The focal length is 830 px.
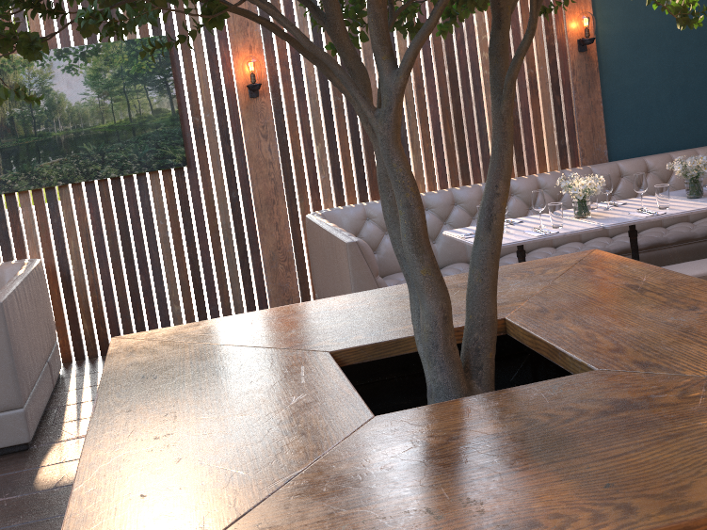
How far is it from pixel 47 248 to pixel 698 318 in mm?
5098

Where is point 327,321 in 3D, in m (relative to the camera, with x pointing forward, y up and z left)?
(2.63, -0.17, 0.08)

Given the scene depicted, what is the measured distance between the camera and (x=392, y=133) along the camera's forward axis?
187 cm

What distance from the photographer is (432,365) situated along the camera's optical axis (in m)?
2.04

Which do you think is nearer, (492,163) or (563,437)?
(563,437)

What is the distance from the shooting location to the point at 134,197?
20.5 ft

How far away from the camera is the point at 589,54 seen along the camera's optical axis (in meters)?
6.85

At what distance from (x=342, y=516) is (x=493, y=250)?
0.86 m

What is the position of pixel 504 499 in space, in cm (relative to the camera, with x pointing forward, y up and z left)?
(140, -38, -24)

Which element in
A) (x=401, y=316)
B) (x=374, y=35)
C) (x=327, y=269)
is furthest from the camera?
(x=327, y=269)

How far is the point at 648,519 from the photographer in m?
1.29

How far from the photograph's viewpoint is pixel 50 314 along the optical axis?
231 inches

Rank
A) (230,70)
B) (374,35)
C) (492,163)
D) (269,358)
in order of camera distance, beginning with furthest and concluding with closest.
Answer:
1. (230,70)
2. (269,358)
3. (492,163)
4. (374,35)

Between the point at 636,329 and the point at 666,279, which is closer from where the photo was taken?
the point at 636,329

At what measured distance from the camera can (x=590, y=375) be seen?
1889 millimetres

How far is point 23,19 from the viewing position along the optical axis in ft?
19.2

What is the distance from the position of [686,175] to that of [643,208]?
19.1 inches

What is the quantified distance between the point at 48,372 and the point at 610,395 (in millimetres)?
4495

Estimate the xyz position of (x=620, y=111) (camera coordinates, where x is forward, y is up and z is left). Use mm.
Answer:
(7050, 1299, -2257)

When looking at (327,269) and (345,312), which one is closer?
(345,312)

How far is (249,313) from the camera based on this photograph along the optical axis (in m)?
2.86

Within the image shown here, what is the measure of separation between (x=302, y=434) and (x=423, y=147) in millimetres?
5122

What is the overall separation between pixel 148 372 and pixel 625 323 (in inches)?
51.0
